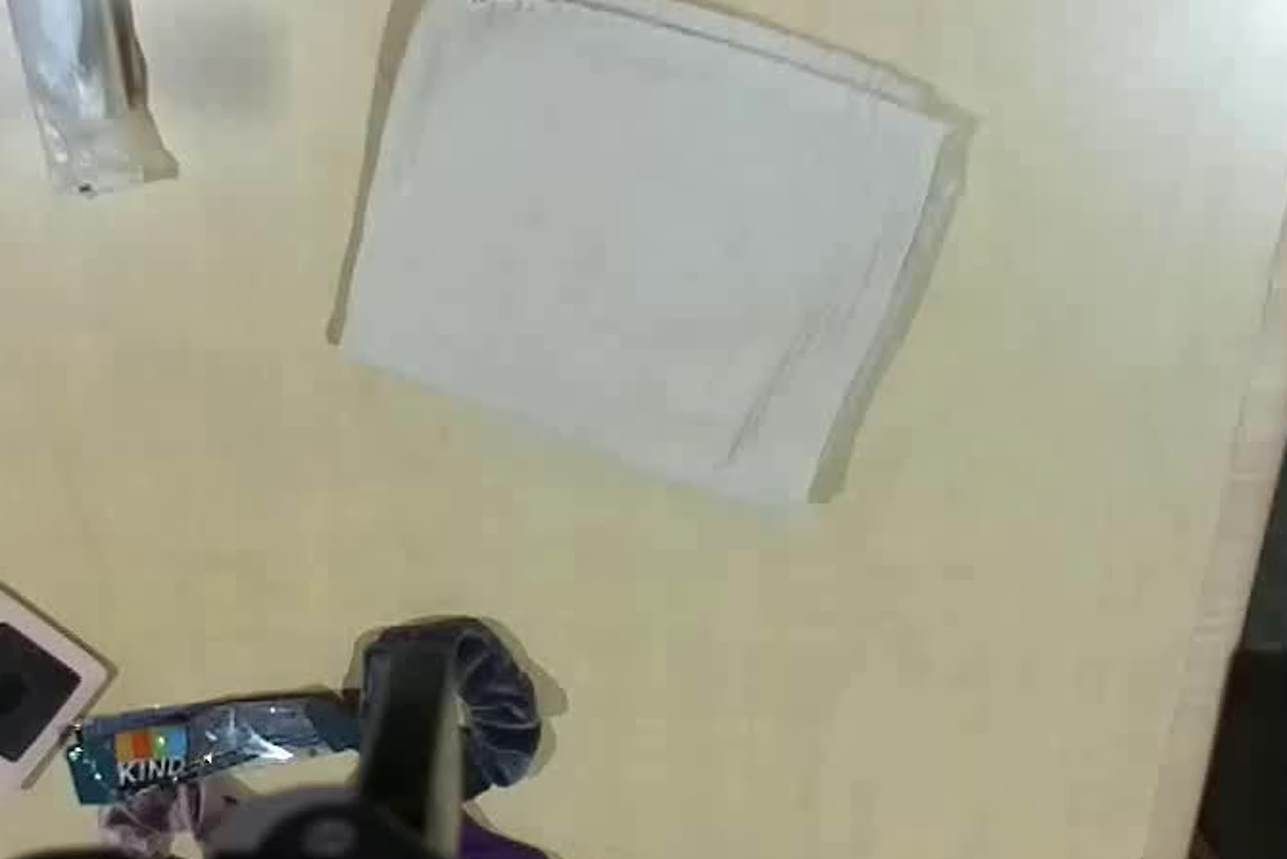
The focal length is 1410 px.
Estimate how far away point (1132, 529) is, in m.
0.64
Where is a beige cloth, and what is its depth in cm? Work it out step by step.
Pixel: (663, 183)
Opposite edges: (384, 128), (905, 320)
Apparent size = √((905 - 384)² + (320 - 128)²) = 555 px
True size ≈ 23.4 cm
Distance from the camera = focal length × true size / apparent size = 1410 × 23.4 / 555 = 59.4 cm
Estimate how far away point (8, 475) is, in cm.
70.9
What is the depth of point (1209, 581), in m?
0.64
